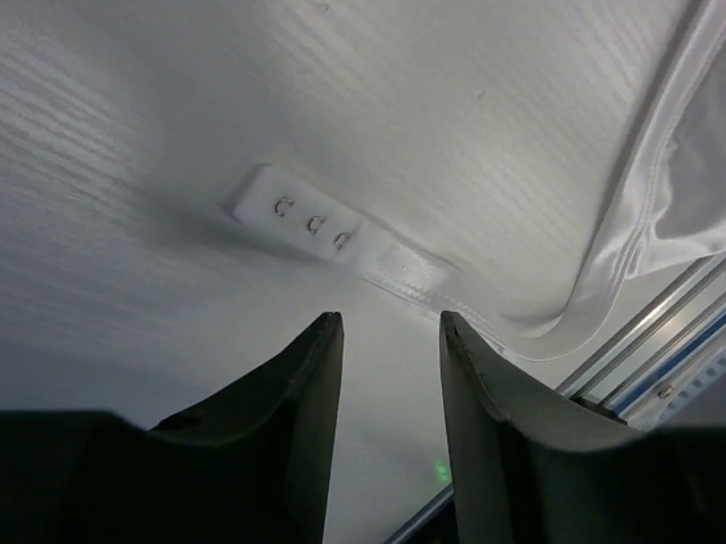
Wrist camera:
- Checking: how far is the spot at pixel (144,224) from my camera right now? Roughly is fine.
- 0.13 m
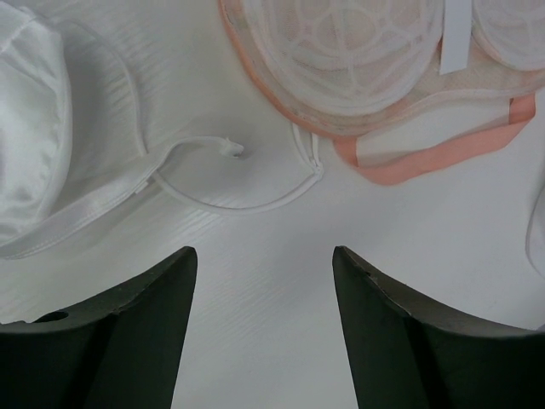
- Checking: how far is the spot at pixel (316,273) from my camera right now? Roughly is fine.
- 0.29 m
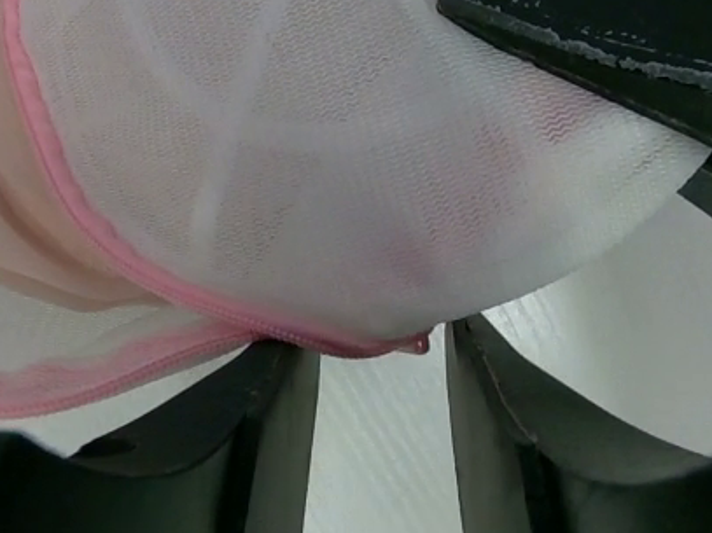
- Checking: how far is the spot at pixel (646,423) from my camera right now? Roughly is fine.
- 0.23 m
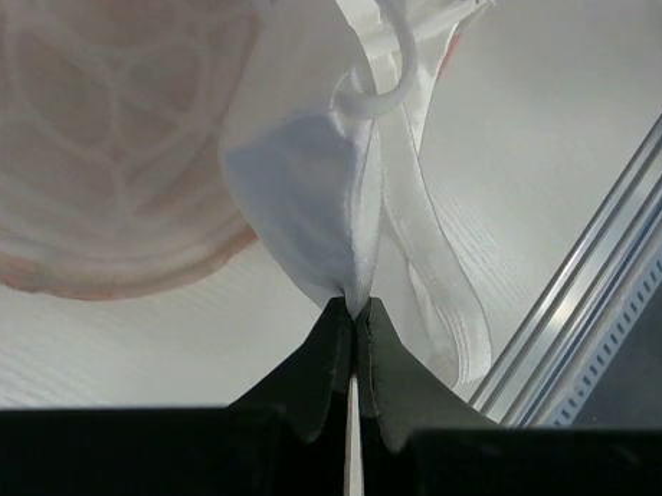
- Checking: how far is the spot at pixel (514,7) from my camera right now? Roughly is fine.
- 0.31 m
